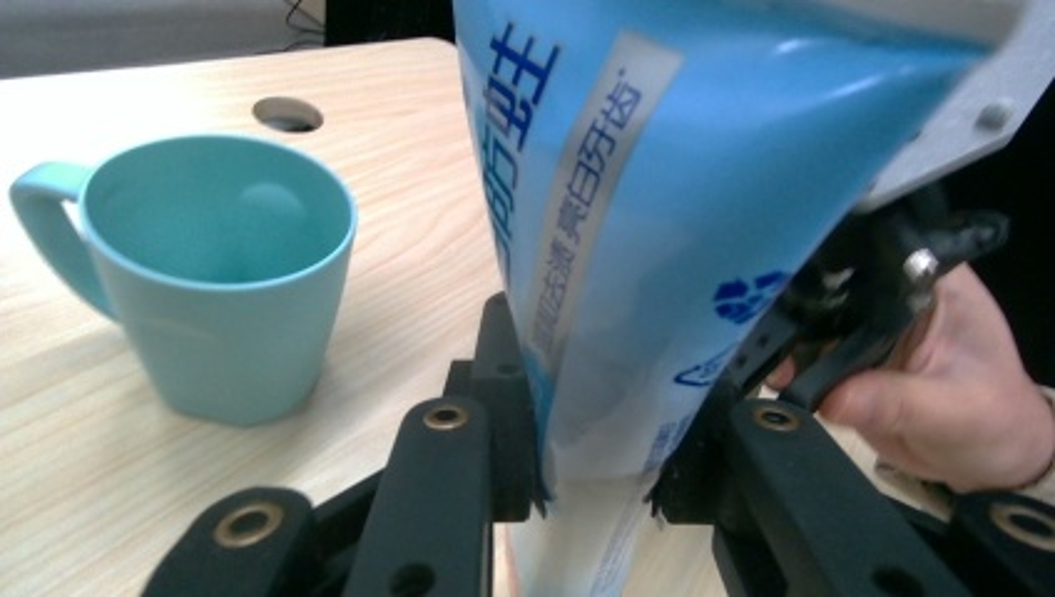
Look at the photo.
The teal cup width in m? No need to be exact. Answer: 0.09 metres.
